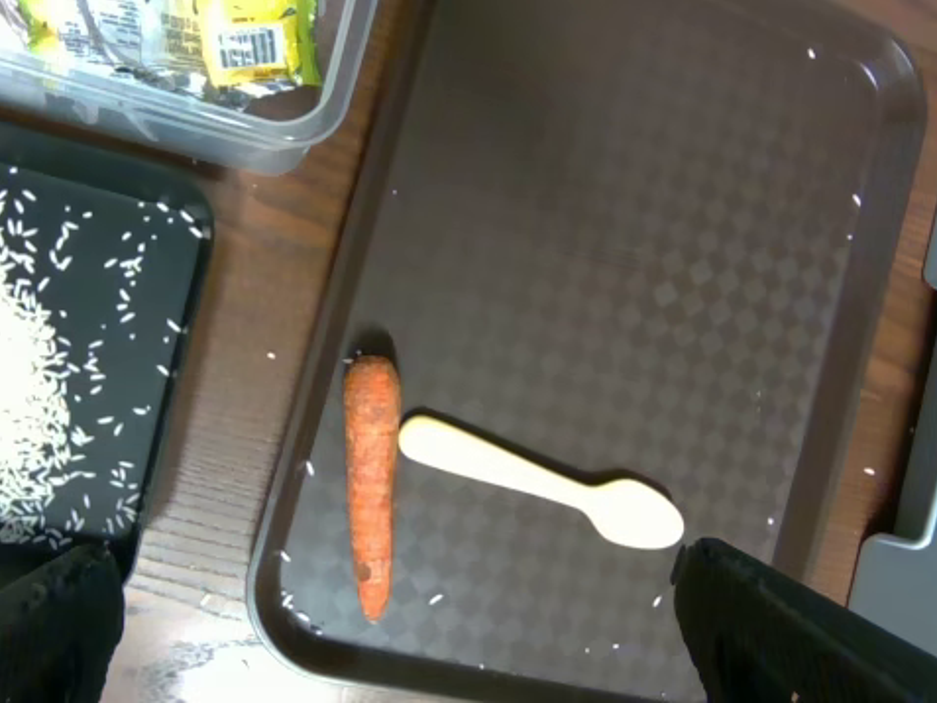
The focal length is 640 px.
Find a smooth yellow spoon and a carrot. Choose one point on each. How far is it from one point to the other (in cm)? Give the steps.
Smooth yellow spoon: pixel (635, 517), depth ≈ 34.0 cm
Carrot: pixel (374, 391), depth ≈ 29.0 cm
Gap across the image ≈ 15.5 cm
Depth gap = 34.0 - 29.0 = 5.0 cm
Total distance = sqrt(gap across the image^2 + depth gap^2) = sqrt(15.5^2 + 5.0^2) = 16.3 cm
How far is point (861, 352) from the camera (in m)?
0.359
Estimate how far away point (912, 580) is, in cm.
34.6
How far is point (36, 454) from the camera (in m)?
0.287
